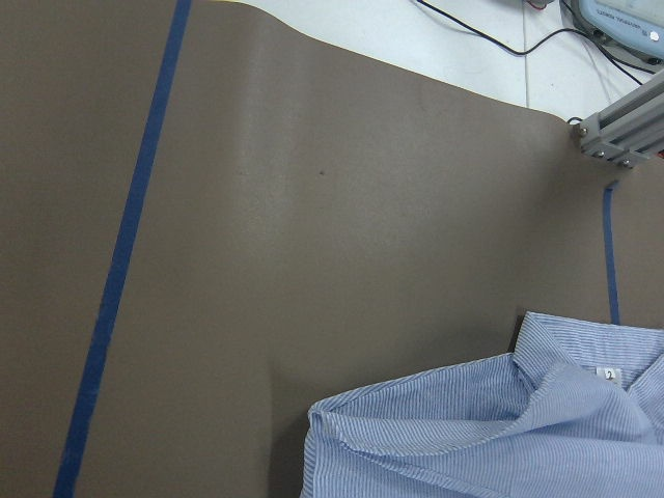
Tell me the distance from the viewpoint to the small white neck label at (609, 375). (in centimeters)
39.4 centimetres
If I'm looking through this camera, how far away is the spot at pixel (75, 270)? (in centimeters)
28.2 centimetres
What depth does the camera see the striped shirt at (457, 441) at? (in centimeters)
32.3 centimetres
